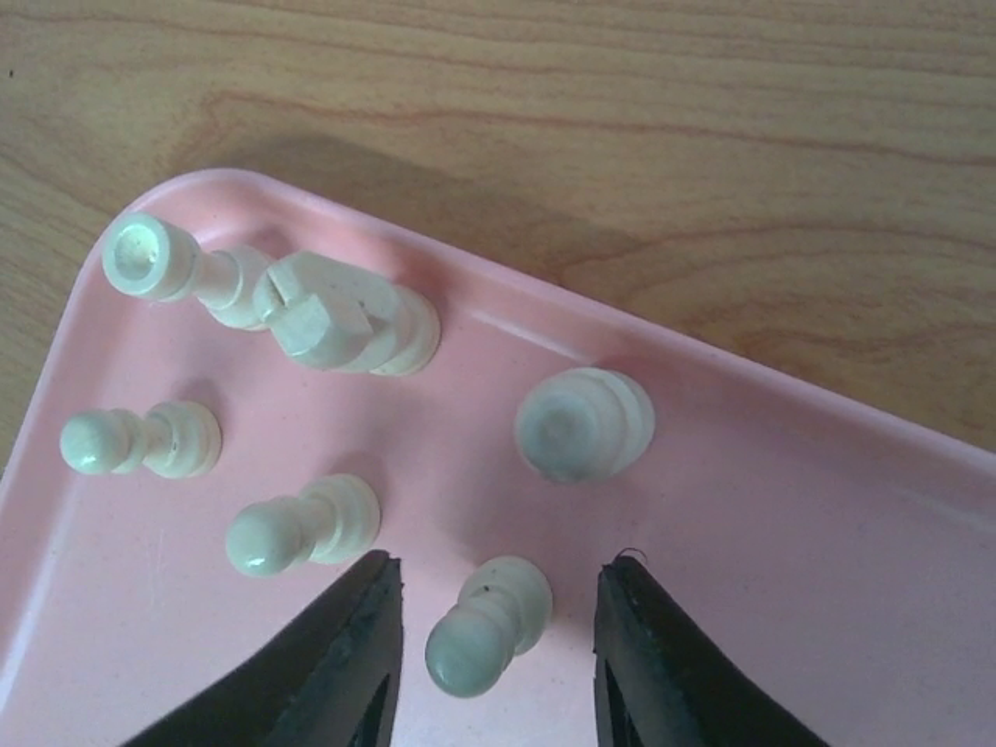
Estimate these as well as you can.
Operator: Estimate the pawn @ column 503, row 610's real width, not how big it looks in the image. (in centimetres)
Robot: About 1.2 cm, judging by the image.
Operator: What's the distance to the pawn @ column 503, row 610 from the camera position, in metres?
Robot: I'd estimate 0.091 m.
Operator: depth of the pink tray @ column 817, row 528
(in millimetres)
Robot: Its depth is about 94 mm.
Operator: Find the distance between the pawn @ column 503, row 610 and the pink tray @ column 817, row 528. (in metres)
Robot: It's about 0.050 m.
